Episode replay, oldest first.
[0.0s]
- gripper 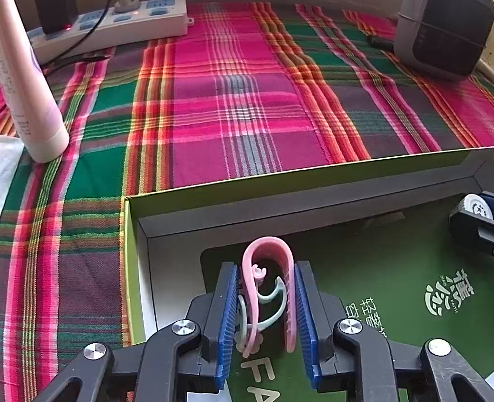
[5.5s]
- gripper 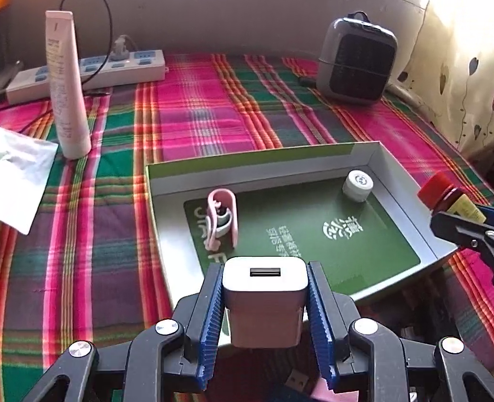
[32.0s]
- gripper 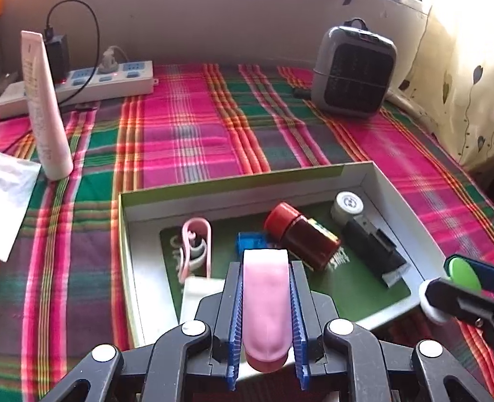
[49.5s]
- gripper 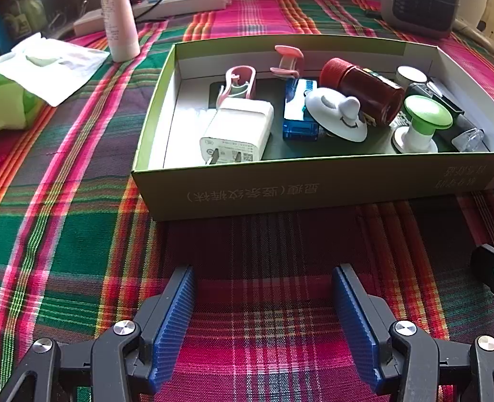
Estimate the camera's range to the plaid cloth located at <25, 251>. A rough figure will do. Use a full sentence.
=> The scene depth at the plaid cloth located at <25, 251> is 14cm.
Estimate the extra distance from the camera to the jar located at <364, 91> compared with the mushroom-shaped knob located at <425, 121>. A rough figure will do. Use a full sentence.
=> Subtracting the depth of the mushroom-shaped knob located at <425, 121> from that of the jar located at <364, 91> gives 3cm.
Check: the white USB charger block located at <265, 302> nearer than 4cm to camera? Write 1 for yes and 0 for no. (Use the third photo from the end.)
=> 0
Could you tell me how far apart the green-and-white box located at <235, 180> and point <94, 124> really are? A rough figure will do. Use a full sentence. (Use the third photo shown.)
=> In the real scene, the green-and-white box located at <235, 180> and point <94, 124> are separated by 22cm, point to point.
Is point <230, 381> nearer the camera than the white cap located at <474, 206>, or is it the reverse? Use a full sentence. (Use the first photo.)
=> Weighing point <230, 381> against the white cap located at <474, 206> for camera distance, the nearer is point <230, 381>.
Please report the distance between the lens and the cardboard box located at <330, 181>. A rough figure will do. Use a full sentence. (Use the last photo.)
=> The camera's distance to the cardboard box located at <330, 181> comes out to 13cm.
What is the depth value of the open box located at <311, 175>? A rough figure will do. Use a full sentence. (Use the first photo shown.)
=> The open box located at <311, 175> appears at a camera distance of 13cm.
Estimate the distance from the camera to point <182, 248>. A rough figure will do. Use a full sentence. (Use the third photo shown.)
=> Relative to the camera, point <182, 248> sits at a depth of 21cm.
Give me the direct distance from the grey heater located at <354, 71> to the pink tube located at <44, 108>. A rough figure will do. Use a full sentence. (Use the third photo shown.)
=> The direct distance between the grey heater located at <354, 71> and the pink tube located at <44, 108> works out to 38cm.
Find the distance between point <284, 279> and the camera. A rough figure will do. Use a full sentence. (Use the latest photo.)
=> From where the picture was taken, point <284, 279> is about 12cm away.
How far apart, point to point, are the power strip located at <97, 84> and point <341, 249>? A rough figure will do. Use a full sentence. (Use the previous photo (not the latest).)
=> The distance from the power strip located at <97, 84> to point <341, 249> is 37cm.
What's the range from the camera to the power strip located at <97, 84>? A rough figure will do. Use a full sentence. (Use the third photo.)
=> The power strip located at <97, 84> lies at roughly 35cm from the camera.
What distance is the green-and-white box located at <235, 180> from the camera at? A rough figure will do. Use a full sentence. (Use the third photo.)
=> The camera is separated from the green-and-white box located at <235, 180> by 24cm.
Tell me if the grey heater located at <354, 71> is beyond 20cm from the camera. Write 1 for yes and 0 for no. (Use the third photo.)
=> 1
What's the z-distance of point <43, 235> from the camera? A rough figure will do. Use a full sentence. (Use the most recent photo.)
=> Judging by eye, point <43, 235> is 14cm from the camera.
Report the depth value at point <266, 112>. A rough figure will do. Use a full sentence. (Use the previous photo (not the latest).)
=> Point <266, 112> has a depth from the camera of 39cm.
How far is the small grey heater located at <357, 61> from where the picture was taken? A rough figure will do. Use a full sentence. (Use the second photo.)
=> Relative to the camera, the small grey heater located at <357, 61> sits at a depth of 38cm.
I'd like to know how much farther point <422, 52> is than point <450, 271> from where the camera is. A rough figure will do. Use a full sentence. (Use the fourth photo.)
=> The front-to-back separation from point <450, 271> back to point <422, 52> is 9cm.
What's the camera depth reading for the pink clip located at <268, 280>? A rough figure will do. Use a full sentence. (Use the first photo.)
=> The depth of the pink clip located at <268, 280> is 13cm.
